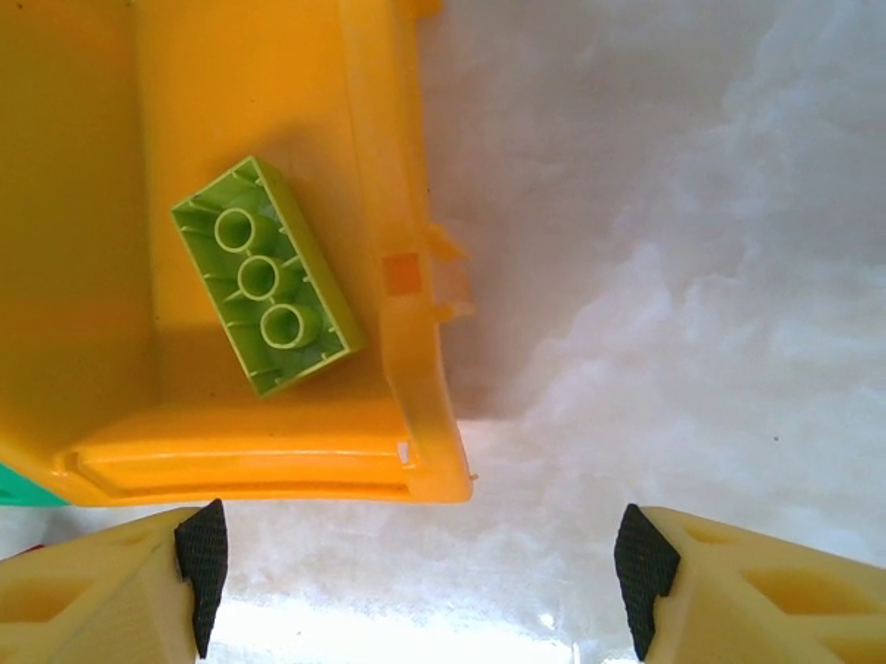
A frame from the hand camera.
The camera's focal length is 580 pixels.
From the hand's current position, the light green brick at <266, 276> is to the left.
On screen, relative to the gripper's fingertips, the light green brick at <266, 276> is higher.
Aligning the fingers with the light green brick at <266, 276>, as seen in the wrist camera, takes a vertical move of 0.008 m up.
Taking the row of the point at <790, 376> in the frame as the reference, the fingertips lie below it.
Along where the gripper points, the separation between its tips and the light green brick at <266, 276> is 0.093 m.
